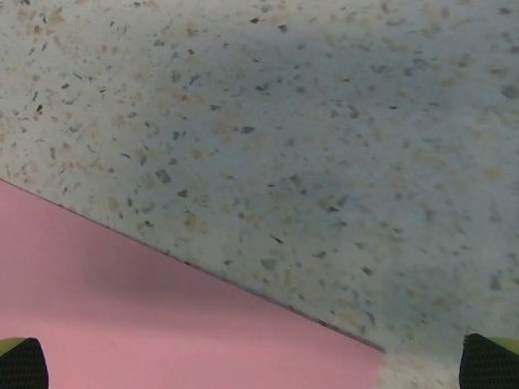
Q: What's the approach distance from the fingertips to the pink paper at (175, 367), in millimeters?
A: 24
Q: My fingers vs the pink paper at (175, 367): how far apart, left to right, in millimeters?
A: 23 to the left
